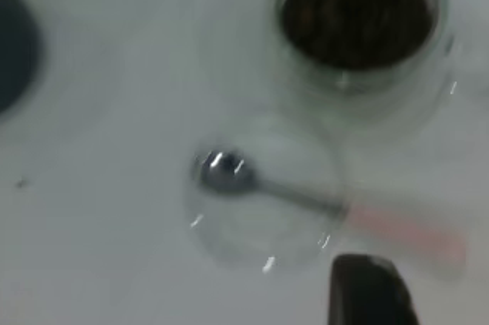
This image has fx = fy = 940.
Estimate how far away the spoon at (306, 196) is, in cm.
48.5
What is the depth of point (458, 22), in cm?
53.4
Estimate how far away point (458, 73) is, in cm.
52.1
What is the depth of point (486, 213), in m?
0.484
